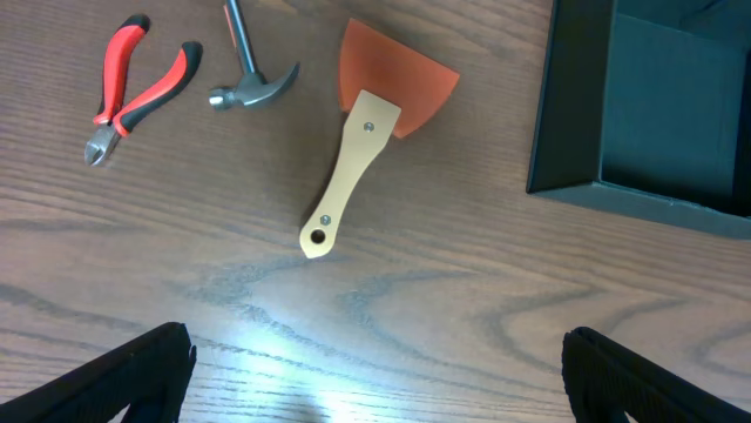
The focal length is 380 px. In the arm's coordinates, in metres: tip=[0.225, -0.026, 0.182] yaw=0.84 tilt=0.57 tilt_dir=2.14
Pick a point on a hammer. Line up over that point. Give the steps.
Hammer: pixel (254, 93)
Going straight down, the gripper lands at: (333, 279)
Gap right in the image ≈ -0.061 m
Gap up in the image ≈ 0.134 m
Image right, in the arm's axes = (cos(yaw), sin(yaw)) = (cos(0.84), sin(0.84)) = (0.667, 0.745)
Image up, in the arm's axes = (-sin(yaw), cos(yaw)) = (-0.745, 0.667)
Move = gap right × image right + gap up × image up = -0.061 × (0.667, 0.745) + 0.134 × (-0.745, 0.667) = (-0.141, 0.044) m
Goal = tip + move = (0.225, -0.026) + (-0.141, 0.044) = (0.084, 0.018) m
Length of the move = √((-0.141)² + 0.044²) = 0.148 m
Lined up before moving (within 0.02 m)? 0.148 ≥ 0.02, so no
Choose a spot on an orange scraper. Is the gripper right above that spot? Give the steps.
Orange scraper: pixel (397, 86)
Going straight down, the gripper lands at: (333, 279)
Gap right in the image ≈ 0.045 m
Gap up in the image ≈ 0.148 m
Image right, in the arm's axes = (cos(yaw), sin(yaw)) = (cos(0.84), sin(0.84)) = (0.667, 0.745)
Image up, in the arm's axes = (-sin(yaw), cos(yaw)) = (-0.745, 0.667)
Move = gap right × image right + gap up × image up = 0.045 × (0.667, 0.745) + 0.148 × (-0.745, 0.667) = (-0.080, 0.132) m
Goal = tip + move = (0.225, -0.026) + (-0.080, 0.132) = (0.145, 0.106) m
Length of the move = √((-0.080)² + 0.132²) = 0.154 m
Lined up (within 0.02 m)? 0.154 ≥ 0.02, so no
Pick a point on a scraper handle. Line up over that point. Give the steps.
Scraper handle: pixel (373, 115)
Going straight down, the gripper lands at: (333, 279)
Gap right in the image ≈ 0.026 m
Gap up in the image ≈ 0.120 m
Image right, in the arm's axes = (cos(yaw), sin(yaw)) = (cos(0.84), sin(0.84)) = (0.667, 0.745)
Image up, in the arm's axes = (-sin(yaw), cos(yaw)) = (-0.745, 0.667)
Move = gap right × image right + gap up × image up = 0.026 × (0.667, 0.745) + 0.120 × (-0.745, 0.667) = (-0.072, 0.099) m
Goal = tip + move = (0.225, -0.026) + (-0.072, 0.099) = (0.153, 0.073) m
Length of the move = √((-0.072)² + 0.099²) = 0.122 m
Lined up before moving (within 0.02 m)? 0.122 ≥ 0.02, so no
